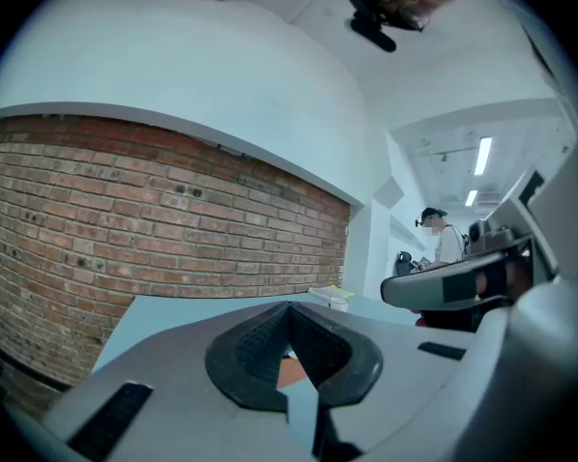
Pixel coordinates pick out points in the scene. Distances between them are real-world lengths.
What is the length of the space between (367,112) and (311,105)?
0.897 m

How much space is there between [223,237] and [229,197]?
175 mm

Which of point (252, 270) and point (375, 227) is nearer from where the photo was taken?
point (252, 270)

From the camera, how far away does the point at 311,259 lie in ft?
2.907

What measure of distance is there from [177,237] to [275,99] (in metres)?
0.773

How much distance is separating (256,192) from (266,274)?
1.334ft

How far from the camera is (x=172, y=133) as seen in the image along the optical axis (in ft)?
1.444

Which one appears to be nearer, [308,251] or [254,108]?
[254,108]

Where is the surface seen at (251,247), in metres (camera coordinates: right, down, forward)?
(-0.173, 0.079, 0.661)

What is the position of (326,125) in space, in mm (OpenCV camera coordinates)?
(233, -657, 779)

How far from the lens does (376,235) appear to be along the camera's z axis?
3.365 ft

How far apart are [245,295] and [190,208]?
0.456m

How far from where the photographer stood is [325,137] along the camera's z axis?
76.6 centimetres

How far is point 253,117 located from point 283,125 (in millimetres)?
151

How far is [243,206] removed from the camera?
0.637 meters

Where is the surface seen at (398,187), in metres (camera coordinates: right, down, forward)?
(0.864, -0.348, 0.974)

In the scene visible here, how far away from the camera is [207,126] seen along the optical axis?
1.359ft

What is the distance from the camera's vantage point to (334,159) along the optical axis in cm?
81.2

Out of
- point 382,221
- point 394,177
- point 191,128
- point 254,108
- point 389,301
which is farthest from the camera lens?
point 382,221

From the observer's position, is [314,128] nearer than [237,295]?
No

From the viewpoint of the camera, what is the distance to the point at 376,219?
102.8 centimetres

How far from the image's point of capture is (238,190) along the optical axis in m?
0.623

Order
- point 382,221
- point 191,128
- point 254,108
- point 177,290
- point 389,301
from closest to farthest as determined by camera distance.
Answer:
point 389,301 < point 191,128 < point 177,290 < point 254,108 < point 382,221
